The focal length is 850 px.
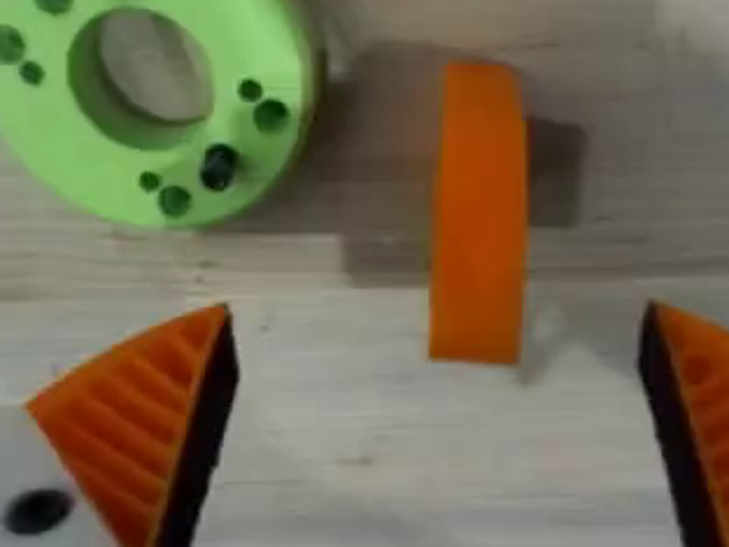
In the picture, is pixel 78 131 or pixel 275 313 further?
pixel 275 313

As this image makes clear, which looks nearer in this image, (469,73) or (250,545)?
(469,73)

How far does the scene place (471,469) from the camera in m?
0.312

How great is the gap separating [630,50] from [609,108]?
0.056ft

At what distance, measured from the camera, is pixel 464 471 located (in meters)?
0.313

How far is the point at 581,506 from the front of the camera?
31.7 cm

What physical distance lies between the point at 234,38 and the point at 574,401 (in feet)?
0.544

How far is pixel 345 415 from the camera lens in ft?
0.995

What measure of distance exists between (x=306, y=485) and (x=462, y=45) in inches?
6.85

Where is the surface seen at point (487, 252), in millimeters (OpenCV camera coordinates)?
(27, -5, 182)

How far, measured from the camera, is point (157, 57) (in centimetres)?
24.2

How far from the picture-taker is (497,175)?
18.9 cm

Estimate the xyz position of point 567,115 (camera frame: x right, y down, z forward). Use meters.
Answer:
(0.058, -0.046, 0.243)

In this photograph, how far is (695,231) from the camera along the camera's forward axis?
25.8 cm

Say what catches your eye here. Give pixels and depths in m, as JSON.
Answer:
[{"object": "lime-green disc", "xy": [147, 57], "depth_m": 0.242}]

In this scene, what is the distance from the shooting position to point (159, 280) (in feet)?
0.923

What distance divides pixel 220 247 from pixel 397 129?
2.72 inches

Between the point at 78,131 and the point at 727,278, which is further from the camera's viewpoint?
the point at 727,278
